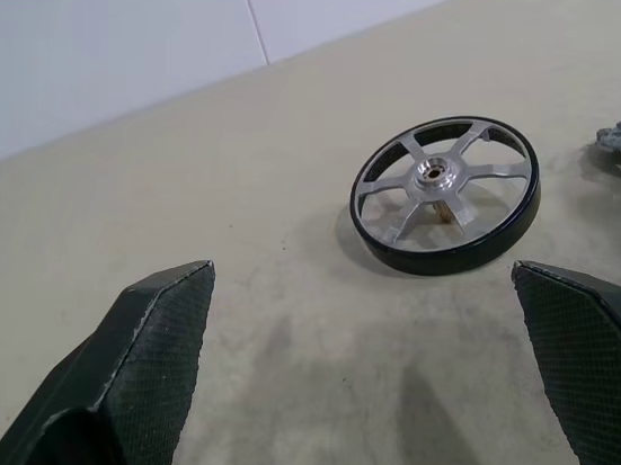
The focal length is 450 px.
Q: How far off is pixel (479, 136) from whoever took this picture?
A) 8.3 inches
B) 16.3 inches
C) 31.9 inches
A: A) 8.3 inches
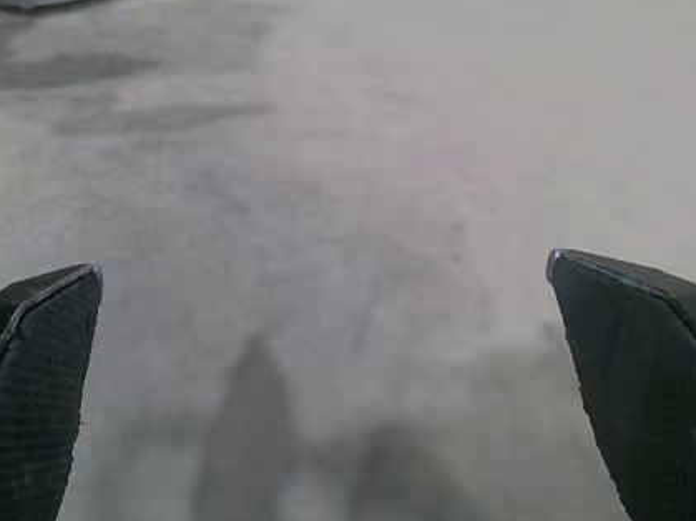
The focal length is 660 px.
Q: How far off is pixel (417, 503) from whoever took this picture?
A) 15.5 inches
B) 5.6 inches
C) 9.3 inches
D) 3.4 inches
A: B) 5.6 inches
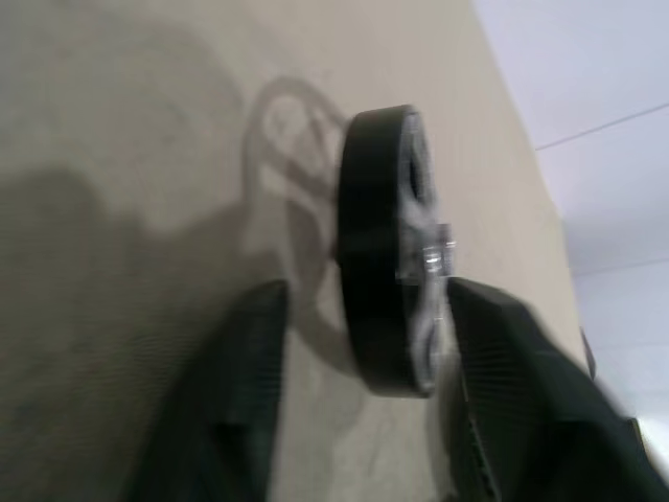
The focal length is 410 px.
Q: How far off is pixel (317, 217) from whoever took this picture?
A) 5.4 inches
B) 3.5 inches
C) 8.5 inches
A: A) 5.4 inches
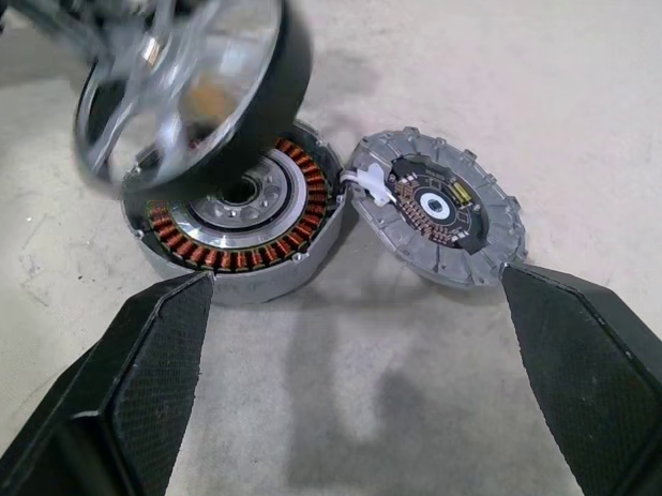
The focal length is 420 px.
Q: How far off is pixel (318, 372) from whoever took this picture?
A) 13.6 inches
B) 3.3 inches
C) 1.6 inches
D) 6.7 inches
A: D) 6.7 inches
